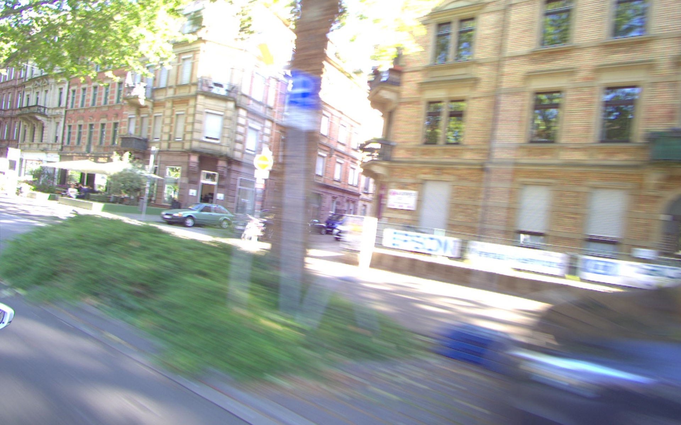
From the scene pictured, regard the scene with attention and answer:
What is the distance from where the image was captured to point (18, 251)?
5.89 meters

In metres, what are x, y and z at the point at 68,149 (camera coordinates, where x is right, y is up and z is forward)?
(-27.50, 6.99, 35.25)

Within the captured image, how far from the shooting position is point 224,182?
25402 mm

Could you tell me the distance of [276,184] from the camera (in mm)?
4644

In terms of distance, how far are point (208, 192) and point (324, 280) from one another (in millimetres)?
27706

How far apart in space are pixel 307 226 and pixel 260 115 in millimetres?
1517

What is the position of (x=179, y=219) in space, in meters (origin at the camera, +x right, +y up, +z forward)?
(-8.28, 0.14, 17.80)

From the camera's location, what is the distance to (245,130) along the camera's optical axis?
26.3 meters

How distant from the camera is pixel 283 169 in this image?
15.0 ft

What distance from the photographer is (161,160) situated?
2649 cm

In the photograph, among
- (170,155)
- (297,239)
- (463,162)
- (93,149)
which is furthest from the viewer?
(93,149)

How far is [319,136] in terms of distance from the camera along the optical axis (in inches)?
183

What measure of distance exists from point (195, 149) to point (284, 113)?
886 inches

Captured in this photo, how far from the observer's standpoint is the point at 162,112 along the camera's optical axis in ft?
88.6

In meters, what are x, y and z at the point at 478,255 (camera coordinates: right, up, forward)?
(3.50, -0.83, 8.97)

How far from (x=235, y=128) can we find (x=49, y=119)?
26.7m

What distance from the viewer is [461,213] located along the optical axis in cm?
1518

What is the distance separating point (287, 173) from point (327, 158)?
31878mm

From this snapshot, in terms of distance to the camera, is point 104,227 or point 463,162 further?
point 463,162

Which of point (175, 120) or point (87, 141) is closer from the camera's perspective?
point (175, 120)

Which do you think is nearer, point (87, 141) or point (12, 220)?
point (12, 220)

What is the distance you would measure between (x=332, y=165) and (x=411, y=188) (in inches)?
841

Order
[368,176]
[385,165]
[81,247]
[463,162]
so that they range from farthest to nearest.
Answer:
1. [368,176]
2. [385,165]
3. [463,162]
4. [81,247]
